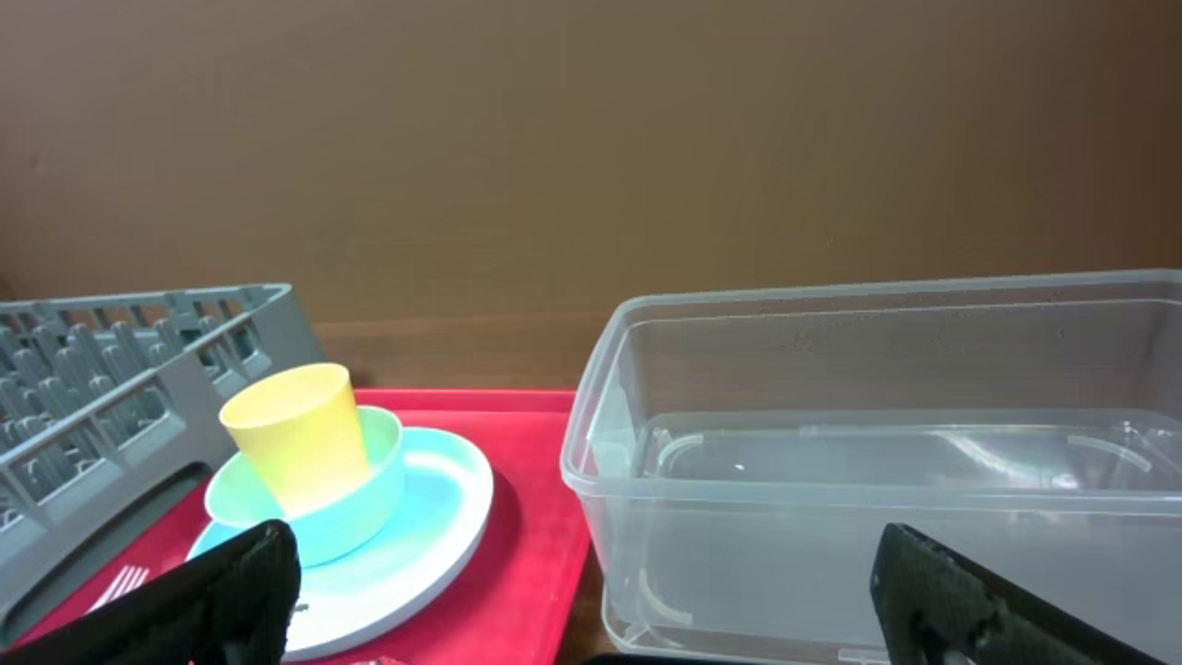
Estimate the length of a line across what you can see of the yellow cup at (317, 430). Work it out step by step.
Actual size ≈ 6.5 cm
Edge pixels: (250, 462), (356, 413)
Apparent size = sqrt((356 - 250)^2 + (462 - 413)^2) = 117 px
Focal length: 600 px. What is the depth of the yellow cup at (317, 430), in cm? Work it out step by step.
Depth = focal length * actual size / apparent size = 600 * 6.5 / 117 = 33.3 cm
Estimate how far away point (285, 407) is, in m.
0.37
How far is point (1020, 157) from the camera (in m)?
0.49
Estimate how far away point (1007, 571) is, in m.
0.22
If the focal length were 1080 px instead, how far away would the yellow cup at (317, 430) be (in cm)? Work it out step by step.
Depth = focal length * actual size / apparent size = 1080 * 6.5 / 117 = 60.0 cm
